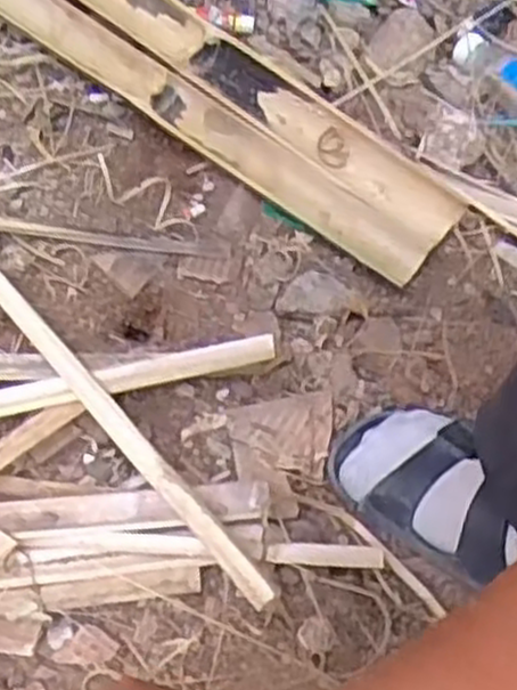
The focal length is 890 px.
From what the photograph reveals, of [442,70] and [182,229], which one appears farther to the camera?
[442,70]

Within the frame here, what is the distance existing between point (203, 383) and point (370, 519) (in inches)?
6.68

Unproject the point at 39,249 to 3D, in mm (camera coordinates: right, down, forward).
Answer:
(-193, -84, 786)

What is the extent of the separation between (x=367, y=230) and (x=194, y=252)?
0.501 ft

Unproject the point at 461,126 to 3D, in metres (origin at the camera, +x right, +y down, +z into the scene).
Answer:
(0.185, -0.199, 0.824)

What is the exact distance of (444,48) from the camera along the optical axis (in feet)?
2.933

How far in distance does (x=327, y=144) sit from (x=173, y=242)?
169mm

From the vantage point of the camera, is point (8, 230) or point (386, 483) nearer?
point (386, 483)

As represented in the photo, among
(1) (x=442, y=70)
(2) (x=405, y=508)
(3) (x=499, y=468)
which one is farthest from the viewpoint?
(1) (x=442, y=70)

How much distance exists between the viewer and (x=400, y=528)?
2.096ft

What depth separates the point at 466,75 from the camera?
870 mm

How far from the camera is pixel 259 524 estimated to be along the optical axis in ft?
2.020

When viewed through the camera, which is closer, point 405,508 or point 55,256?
point 405,508

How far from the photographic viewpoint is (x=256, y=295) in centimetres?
76.0

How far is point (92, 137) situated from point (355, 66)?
0.267 meters

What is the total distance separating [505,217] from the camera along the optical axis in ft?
2.635

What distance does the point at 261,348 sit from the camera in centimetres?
68.0

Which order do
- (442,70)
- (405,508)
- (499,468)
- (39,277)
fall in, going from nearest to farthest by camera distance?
1. (499,468)
2. (405,508)
3. (39,277)
4. (442,70)

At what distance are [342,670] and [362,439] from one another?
0.550ft

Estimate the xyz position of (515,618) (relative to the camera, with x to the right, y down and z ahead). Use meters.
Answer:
(0.082, 0.087, 0.283)

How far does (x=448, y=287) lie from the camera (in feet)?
2.565

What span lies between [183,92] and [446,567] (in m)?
0.487

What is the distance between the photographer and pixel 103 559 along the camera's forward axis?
2.008 ft
